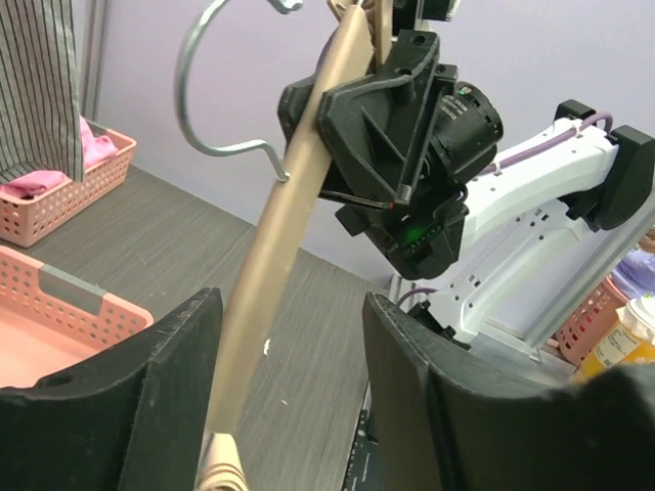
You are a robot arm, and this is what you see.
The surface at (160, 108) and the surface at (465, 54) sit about 58 centimeters from each other.
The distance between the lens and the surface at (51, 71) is 32 centimeters.
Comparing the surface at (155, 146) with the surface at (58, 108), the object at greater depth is the surface at (155, 146).
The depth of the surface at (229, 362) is 15 centimeters.
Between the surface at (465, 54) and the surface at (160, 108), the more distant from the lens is the surface at (160, 108).
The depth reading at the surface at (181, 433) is 10 centimeters.
